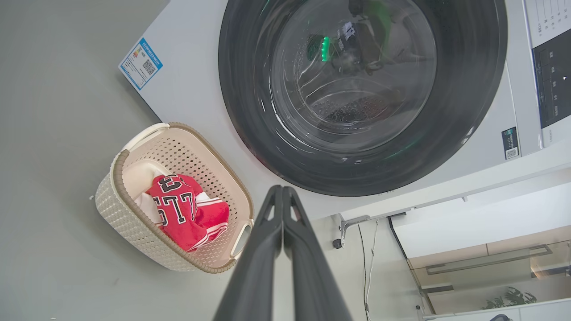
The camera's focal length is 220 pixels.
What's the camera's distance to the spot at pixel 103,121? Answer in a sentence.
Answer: It's roughly 42.1 cm from the lens.
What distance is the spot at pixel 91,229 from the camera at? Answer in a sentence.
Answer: The spot at pixel 91,229 sits about 36.3 cm away.
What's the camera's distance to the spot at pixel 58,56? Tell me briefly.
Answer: Estimated at 37.2 cm.
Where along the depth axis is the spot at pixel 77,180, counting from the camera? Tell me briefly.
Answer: 36.0 cm from the camera.
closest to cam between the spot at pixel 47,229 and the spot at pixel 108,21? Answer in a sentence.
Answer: It looks like the spot at pixel 47,229 is nearer.
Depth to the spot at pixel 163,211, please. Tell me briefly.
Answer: 38.7 cm or so.
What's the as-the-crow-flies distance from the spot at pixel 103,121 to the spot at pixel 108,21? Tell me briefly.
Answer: roughly 25.5 cm
